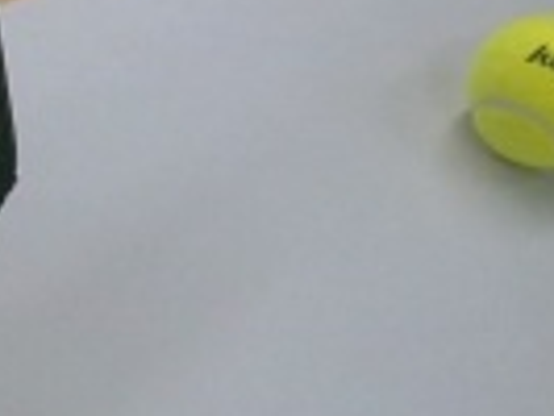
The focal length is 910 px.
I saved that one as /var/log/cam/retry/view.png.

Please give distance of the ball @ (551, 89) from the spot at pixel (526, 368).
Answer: 109 millimeters
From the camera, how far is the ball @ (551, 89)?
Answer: 353 millimeters
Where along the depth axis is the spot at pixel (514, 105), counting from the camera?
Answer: 361 millimeters
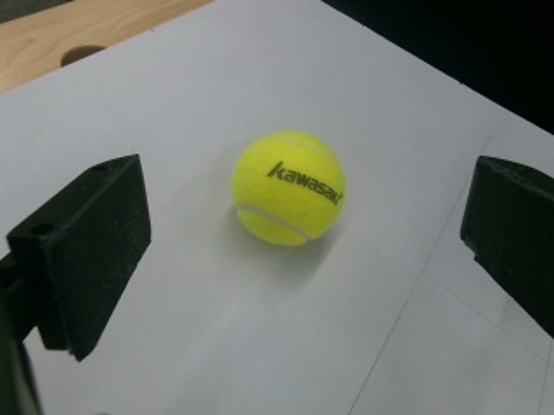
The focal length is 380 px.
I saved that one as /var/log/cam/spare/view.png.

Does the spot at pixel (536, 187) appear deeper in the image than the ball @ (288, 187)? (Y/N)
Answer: N
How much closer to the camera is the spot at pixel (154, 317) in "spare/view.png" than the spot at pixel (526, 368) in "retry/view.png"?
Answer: 140 millimeters
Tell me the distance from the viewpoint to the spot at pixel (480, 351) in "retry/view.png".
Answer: 339 millimeters
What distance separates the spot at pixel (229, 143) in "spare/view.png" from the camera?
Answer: 280 millimeters
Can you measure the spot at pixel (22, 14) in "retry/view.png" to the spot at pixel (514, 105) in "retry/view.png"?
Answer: 224 millimeters
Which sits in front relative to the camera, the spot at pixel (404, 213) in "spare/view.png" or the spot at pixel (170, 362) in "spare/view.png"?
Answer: the spot at pixel (170, 362) in "spare/view.png"
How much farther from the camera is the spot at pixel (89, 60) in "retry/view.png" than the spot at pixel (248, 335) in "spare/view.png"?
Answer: 198 millimeters
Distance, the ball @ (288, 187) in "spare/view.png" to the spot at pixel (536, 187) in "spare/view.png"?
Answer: 125 millimeters
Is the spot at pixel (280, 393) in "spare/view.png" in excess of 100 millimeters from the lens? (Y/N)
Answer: Y
